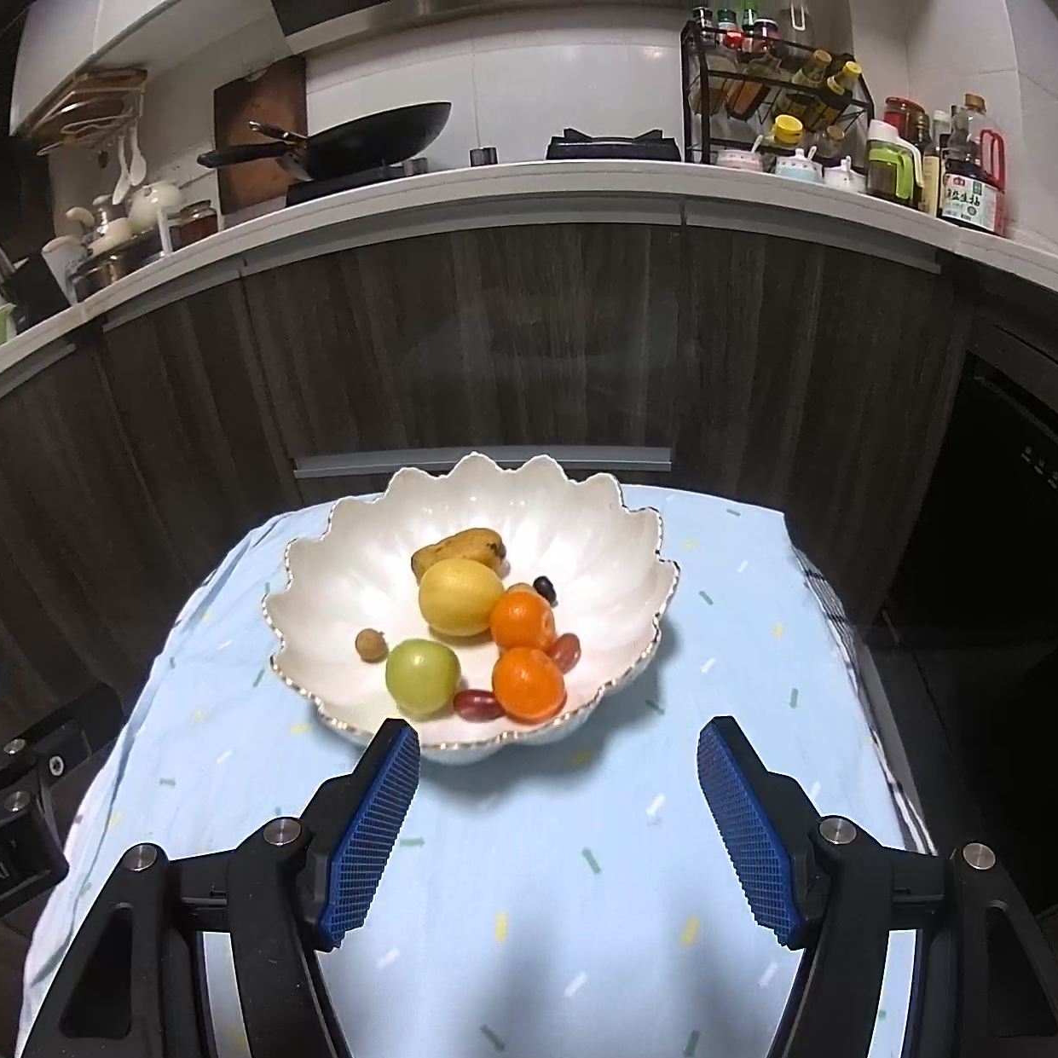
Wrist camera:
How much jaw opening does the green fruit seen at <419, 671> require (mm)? Around 46 mm across.
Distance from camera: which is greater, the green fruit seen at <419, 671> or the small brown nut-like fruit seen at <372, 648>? That would be the small brown nut-like fruit.
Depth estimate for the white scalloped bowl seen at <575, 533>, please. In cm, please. Roughly 42.2 cm.
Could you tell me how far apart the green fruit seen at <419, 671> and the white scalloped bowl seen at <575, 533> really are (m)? The distance is about 0.180 m.
